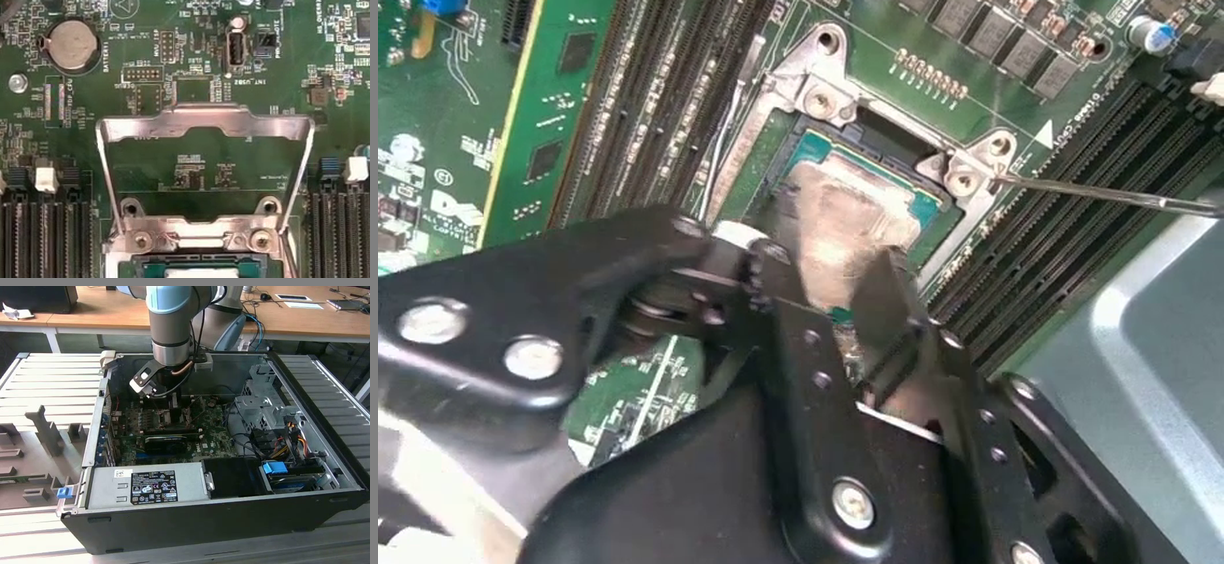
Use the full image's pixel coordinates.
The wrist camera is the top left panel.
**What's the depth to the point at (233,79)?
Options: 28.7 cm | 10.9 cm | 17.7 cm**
17.7 cm

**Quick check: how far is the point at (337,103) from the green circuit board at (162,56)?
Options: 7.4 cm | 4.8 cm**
7.4 cm

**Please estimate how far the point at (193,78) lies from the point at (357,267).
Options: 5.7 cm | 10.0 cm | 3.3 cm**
10.0 cm

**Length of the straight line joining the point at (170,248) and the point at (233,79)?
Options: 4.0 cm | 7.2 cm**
7.2 cm

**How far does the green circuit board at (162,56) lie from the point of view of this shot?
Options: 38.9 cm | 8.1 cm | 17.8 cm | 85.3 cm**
17.8 cm

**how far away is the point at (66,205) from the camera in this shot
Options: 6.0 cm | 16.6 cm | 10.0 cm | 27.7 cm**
16.6 cm

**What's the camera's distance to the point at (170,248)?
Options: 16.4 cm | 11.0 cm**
16.4 cm

